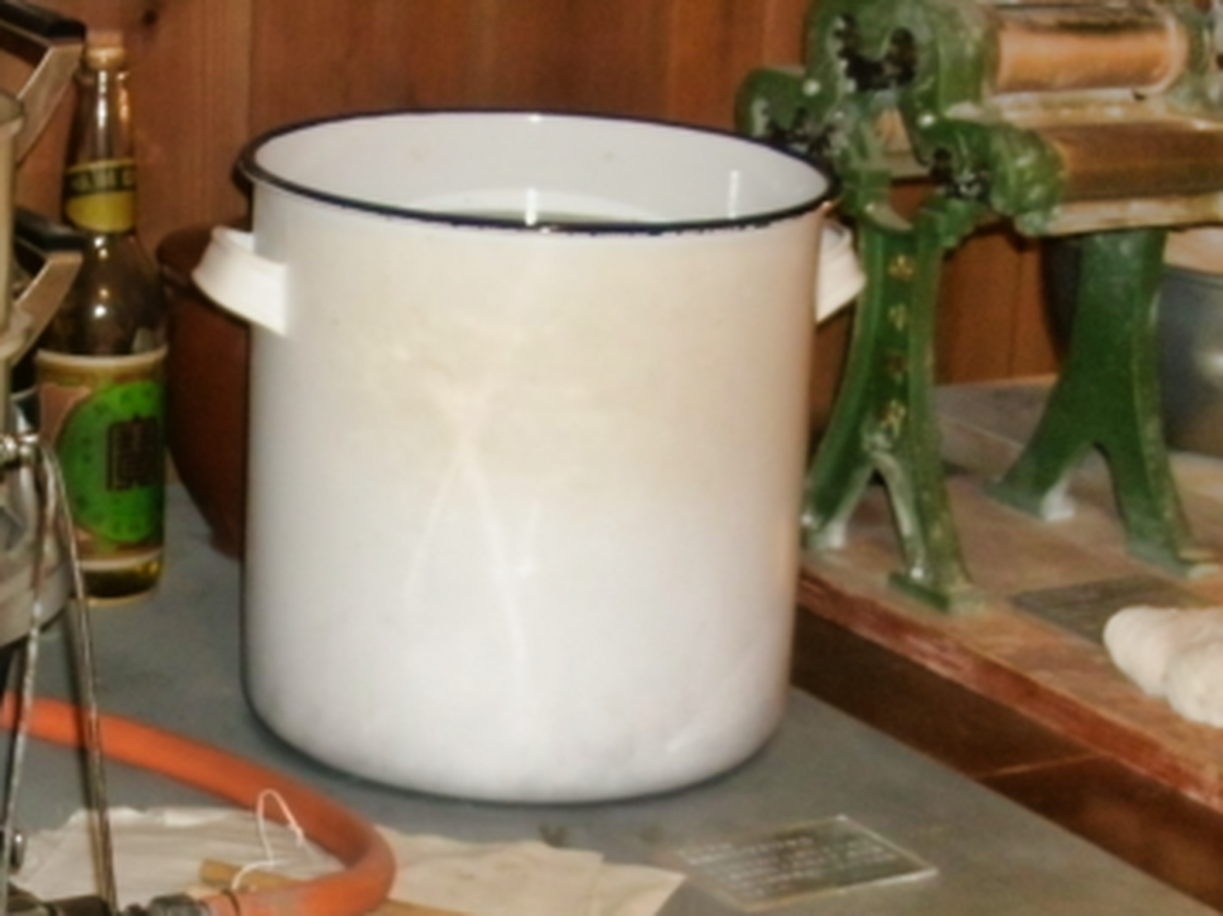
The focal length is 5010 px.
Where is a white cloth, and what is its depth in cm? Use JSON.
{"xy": [292, 856], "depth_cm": 228.1}
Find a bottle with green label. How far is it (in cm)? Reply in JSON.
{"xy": [107, 350], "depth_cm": 256.4}
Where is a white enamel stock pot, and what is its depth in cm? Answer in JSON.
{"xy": [524, 442], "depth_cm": 230.5}
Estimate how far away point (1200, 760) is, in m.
2.423
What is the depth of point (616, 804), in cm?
237.6
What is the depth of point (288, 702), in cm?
241.6
